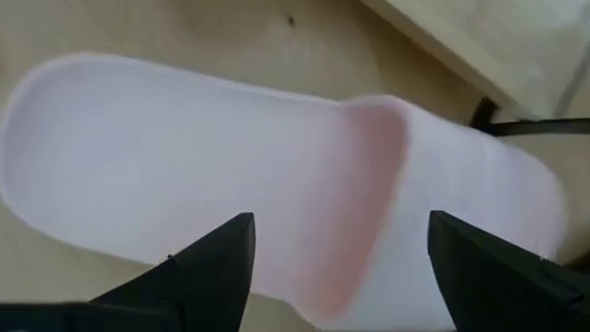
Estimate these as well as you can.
Input: ok so point <368, 54> and point <132, 138>, which one is further away from the camera in this shot
Output: Point <368, 54>
Input: ok so point <380, 302> and point <296, 148>, which one is further away from the camera in this shot
Output: Point <296, 148>
Input: ok so point <305, 243> and point <534, 52>, which one is further away from the camera in this shot
Output: Point <534, 52>
Input: depth of point <463, 52>
Output: ~16.4 cm
Input: I'd like to know the distance between point <368, 54> and point <132, 138>.
Output: ~12.4 cm
Input: Based on this photo, what's the distance between point <463, 52> and point <296, 148>?
Output: ~8.9 cm
Input: Give the 3D distance separating point <380, 302> and point <305, 243>.
Output: ~4.8 cm
